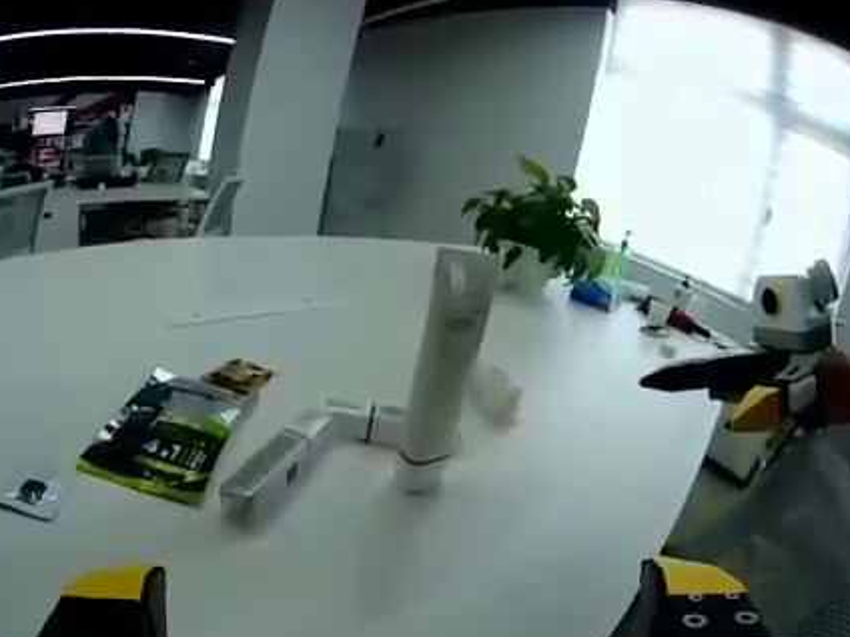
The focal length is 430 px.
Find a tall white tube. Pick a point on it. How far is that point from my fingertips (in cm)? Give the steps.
Where the fingertips would meet: at (396, 538), depth ≈ 12.4 cm
Tall white tube: at (466, 275), depth ≈ 25.4 cm
Ahead = object depth - fingertip depth = 25.4 - 12.4 = 13.0 cm
Right of the fingertips ≈ 4.0 cm
Down from the fingertips ≈ -11.1 cm
Distance = sqrt(ahead^2 + right^2 + down^2) = sqrt(13.0^2 + 4.0^2 + (-11.1)^2) = 17.6 cm
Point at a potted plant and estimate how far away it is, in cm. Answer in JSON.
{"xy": [542, 229], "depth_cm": 98.4}
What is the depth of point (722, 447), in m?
1.906
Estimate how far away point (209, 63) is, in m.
4.410
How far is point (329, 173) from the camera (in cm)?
372.9
